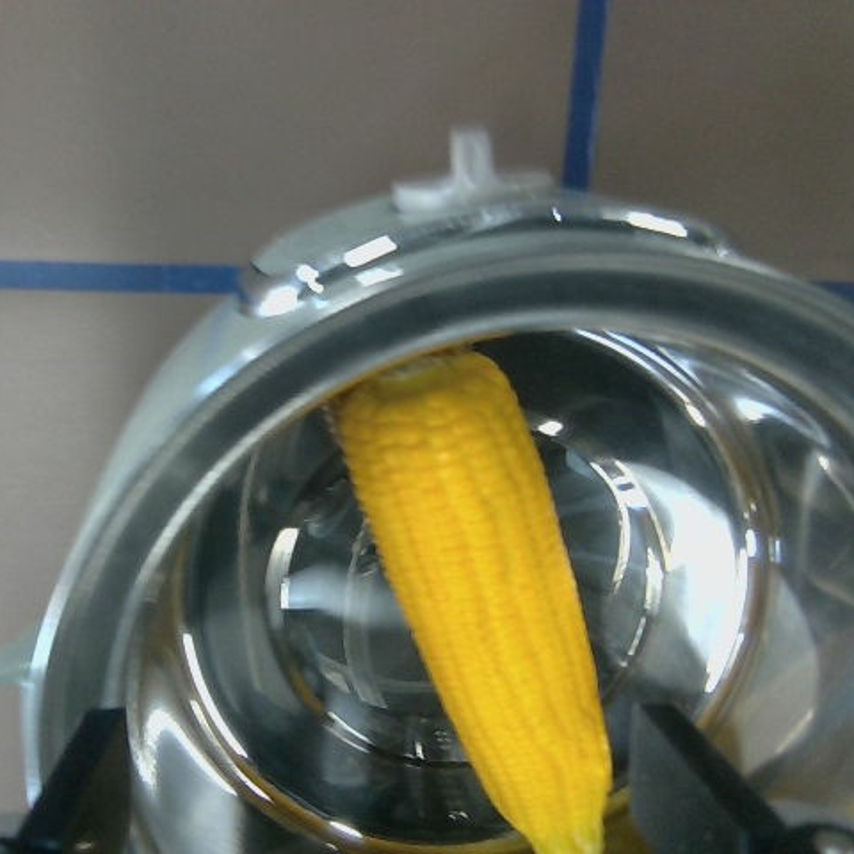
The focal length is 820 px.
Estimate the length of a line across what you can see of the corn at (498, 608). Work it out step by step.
Actual size ≈ 4.7 cm
Endpoints: (415, 640), (573, 580)
Size in the image = sqrt((573 - 415)^2 + (640 - 580)^2) = 169 px
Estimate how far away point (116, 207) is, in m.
0.28
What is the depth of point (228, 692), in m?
0.26
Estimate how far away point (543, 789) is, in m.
0.24
